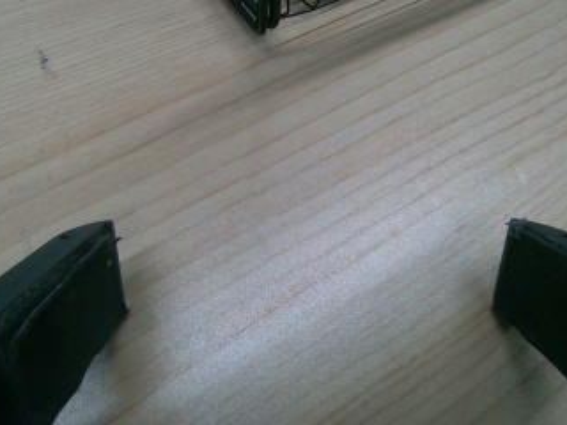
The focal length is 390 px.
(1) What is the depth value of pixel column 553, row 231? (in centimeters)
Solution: 7.7 centimeters
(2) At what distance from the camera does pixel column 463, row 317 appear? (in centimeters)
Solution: 9.7 centimeters
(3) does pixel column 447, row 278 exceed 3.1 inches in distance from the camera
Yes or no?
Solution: yes
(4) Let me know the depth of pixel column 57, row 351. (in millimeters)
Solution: 62 millimeters
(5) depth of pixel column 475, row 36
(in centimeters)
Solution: 14.1 centimeters
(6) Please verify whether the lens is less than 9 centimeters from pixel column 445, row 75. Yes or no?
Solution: no
